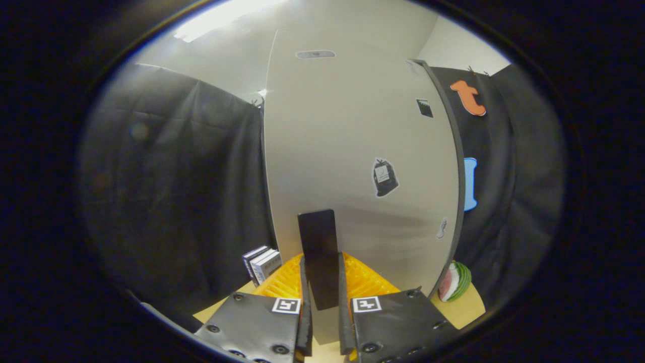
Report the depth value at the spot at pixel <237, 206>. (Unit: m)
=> Approximately 0.805 m.
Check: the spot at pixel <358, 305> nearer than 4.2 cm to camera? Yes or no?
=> no
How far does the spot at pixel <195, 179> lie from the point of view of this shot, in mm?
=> Its depth is about 591 mm.
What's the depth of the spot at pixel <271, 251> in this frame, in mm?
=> 613 mm from the camera.
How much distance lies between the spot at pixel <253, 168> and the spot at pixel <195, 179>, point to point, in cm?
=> roughly 38.4 cm
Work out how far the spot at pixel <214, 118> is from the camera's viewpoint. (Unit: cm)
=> 66.3 cm.
